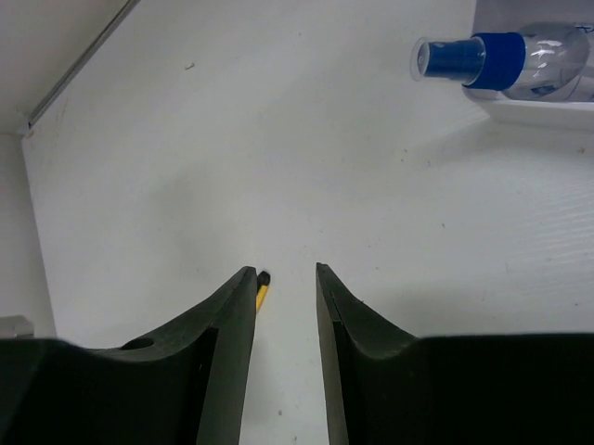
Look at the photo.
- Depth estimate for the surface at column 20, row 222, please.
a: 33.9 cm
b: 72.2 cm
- b
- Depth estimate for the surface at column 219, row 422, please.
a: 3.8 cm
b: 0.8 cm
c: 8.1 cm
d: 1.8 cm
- c
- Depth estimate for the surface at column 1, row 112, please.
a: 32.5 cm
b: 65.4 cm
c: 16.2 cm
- b
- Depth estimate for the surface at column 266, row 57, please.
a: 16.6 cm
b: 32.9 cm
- b
